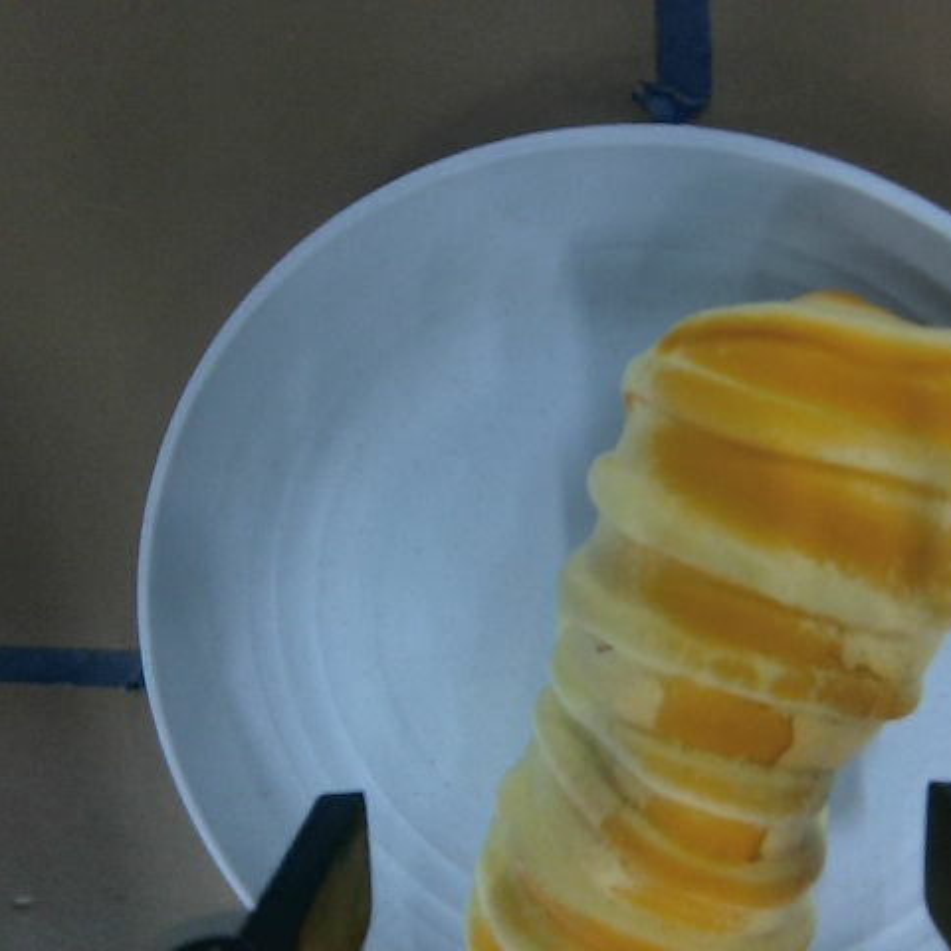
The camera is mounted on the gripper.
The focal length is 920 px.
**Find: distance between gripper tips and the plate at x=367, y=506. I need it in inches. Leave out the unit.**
3.4

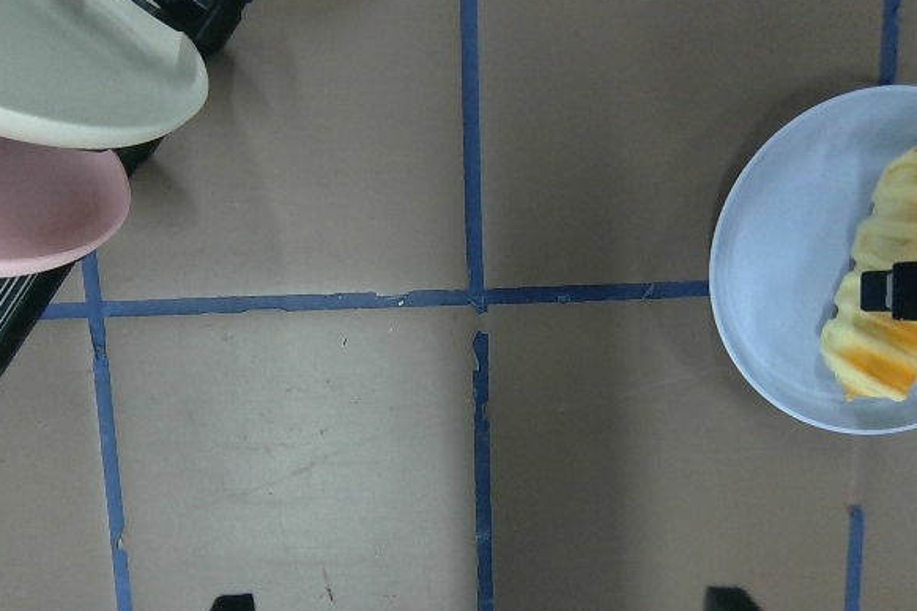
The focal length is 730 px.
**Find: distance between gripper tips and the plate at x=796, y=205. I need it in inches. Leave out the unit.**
15.0

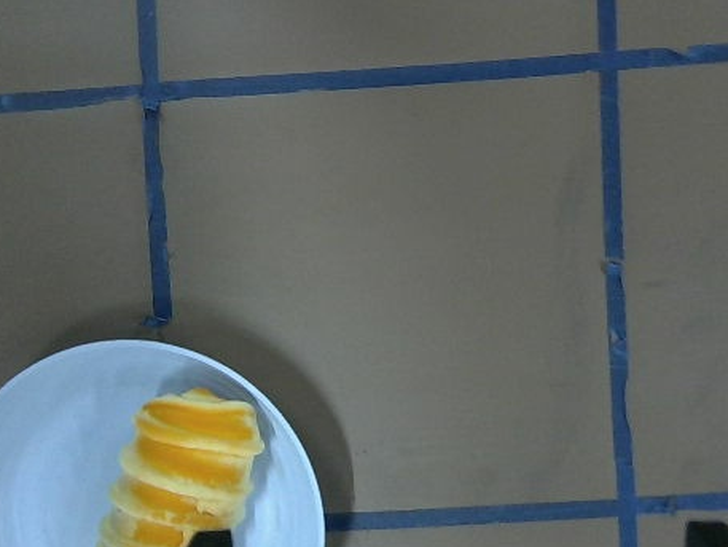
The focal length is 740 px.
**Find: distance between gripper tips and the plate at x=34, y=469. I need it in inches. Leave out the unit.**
13.0

